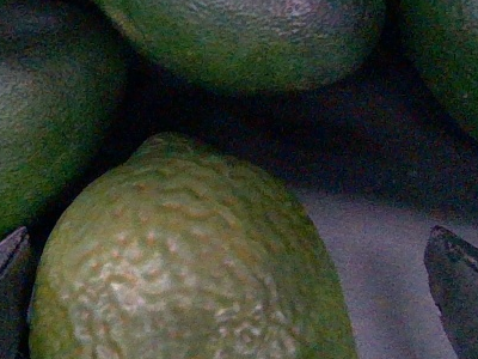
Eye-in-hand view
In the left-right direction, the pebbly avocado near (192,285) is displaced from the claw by 0.006 metres left.
